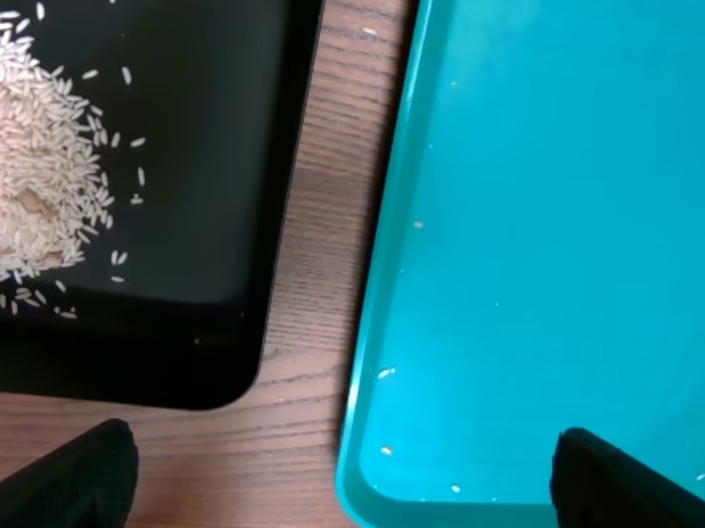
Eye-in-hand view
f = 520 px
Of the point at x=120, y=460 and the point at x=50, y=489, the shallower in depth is the point at x=50, y=489.
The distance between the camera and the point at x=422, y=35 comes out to 19.9 centimetres.
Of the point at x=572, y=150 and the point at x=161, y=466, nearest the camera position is the point at x=572, y=150.
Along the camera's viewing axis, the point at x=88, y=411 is 25.5 centimetres out.
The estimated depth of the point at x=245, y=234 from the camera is 22.8 centimetres.
